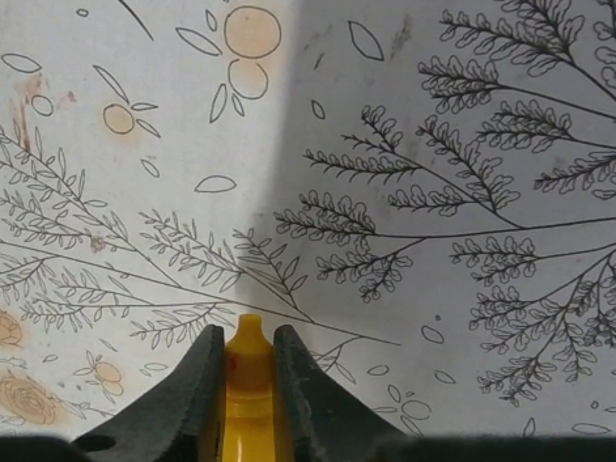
Along the camera's viewing axis, the point at [219, 340] is 5.0 in out.
The distance from the camera to the point at [590, 287] is 5.3 in.
The point at [607, 165] appears at a camera distance of 4.7 in.
In the real scene, the point at [219, 340] and the point at [590, 287] are separated by 3.4 in, point to point.
The z-distance from the camera to the point at [114, 70] is 5.3 in.
distance from the point at [241, 151] to the point at [89, 38] is roughly 1.7 in
The point at [241, 151] is at a depth of 5.4 in.
Along the camera's viewing axis, the point at [347, 143] is 5.1 in out.
